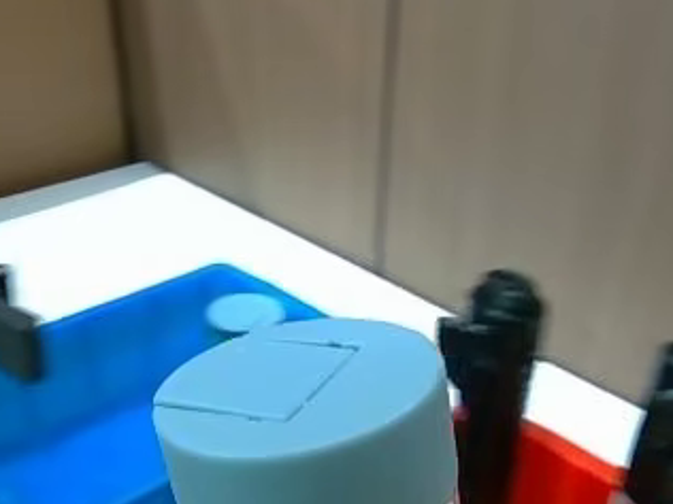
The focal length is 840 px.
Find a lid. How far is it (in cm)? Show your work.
Location: (303, 430)
Opposite edges: (169, 465), (449, 422)
Span in pixels = √((449 - 169)² + (465 - 422)²) = 283 px
Real span ≈ 4.2 cm
Depth = focal length · real span / span in pixels = 840 · 4.2 / 283 = 12.5 cm
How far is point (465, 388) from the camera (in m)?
0.412
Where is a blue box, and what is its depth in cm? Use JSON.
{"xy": [52, 462], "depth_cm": 52.2}
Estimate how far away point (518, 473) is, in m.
0.466
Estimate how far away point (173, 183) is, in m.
0.919
